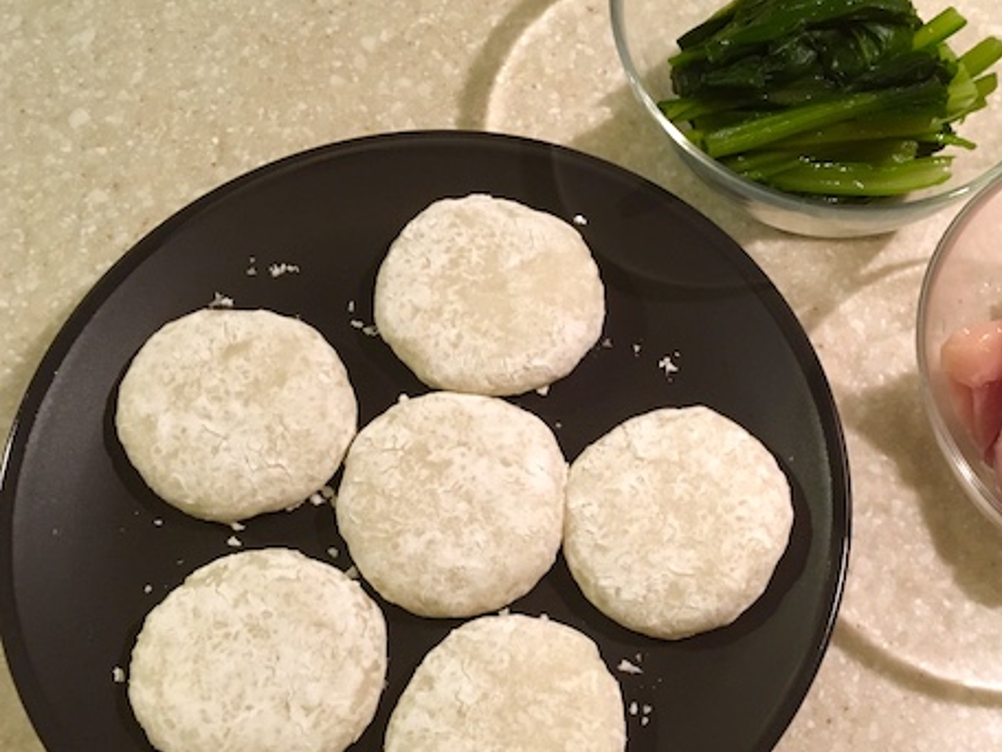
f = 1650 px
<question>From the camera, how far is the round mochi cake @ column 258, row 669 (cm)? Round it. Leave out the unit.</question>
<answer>45</answer>
